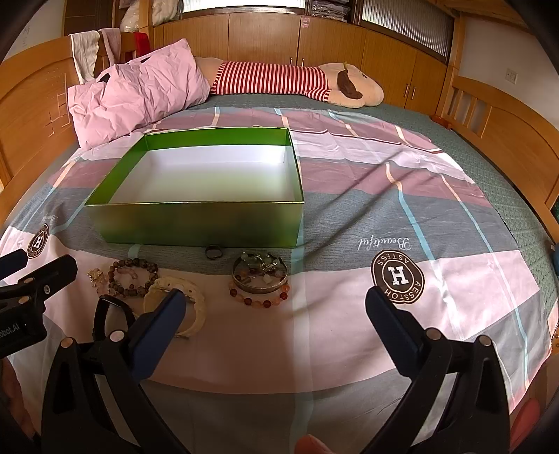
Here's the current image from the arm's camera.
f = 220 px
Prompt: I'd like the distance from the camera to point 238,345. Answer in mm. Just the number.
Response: 178

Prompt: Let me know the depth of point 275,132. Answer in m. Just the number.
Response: 0.352

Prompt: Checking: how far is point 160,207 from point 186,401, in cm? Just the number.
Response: 19.3

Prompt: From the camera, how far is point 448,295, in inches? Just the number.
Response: 8.6

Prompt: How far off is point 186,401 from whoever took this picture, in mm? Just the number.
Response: 130

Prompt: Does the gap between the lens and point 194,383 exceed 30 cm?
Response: No.

